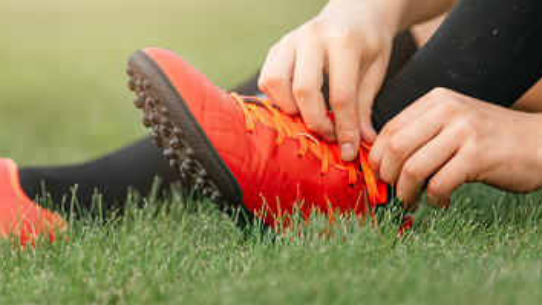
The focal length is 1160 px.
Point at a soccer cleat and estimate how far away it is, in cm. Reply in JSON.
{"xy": [247, 149], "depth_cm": 91.9}
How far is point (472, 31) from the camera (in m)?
0.93
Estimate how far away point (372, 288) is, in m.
0.77
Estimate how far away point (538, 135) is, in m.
0.90
